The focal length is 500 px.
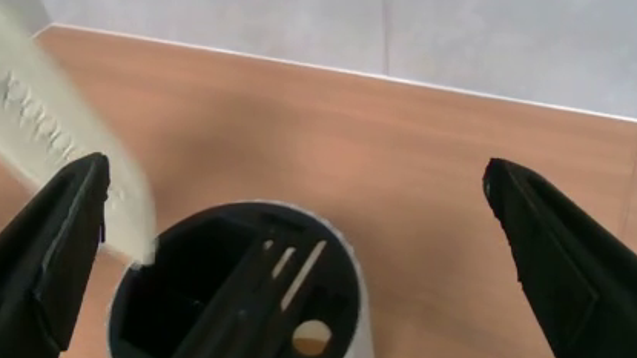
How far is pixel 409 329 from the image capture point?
0.48m

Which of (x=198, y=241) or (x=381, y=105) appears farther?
(x=381, y=105)

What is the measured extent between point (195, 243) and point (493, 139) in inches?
17.39

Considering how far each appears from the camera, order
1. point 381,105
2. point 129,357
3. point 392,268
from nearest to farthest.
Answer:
point 129,357, point 392,268, point 381,105

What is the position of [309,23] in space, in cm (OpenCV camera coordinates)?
(-1.6, -22.6, 73.4)

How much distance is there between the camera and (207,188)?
0.65 metres

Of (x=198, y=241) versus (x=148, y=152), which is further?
(x=148, y=152)

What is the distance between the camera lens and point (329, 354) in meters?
0.26

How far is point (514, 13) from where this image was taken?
23.14 inches

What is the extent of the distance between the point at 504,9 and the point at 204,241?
0.46 meters

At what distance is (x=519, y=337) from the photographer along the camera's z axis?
46.2cm

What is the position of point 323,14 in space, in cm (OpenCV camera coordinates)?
(0.3, -23.1, 71.2)

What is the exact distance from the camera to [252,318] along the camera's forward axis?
274 mm

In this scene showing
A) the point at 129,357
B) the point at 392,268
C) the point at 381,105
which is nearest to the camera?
the point at 129,357

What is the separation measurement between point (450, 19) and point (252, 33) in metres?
0.32

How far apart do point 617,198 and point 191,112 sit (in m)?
0.58

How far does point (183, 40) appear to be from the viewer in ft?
2.95

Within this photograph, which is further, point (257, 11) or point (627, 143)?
point (257, 11)

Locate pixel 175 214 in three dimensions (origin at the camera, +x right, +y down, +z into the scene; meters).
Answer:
(-0.182, 0.045, 0.617)

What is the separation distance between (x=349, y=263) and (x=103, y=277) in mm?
378

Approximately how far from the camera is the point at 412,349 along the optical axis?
0.46 meters

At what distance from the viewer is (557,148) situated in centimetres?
60.6

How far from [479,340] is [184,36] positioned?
699mm
